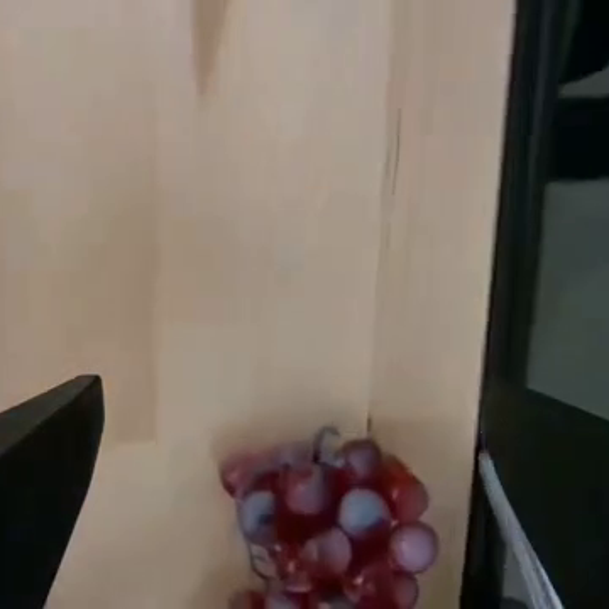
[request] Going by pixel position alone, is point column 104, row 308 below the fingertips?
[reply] no
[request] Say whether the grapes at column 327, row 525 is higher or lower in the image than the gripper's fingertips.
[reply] lower
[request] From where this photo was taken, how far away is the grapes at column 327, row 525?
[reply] 19.7 cm
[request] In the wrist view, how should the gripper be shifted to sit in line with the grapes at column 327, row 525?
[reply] 1.6 cm right, 8.5 cm down
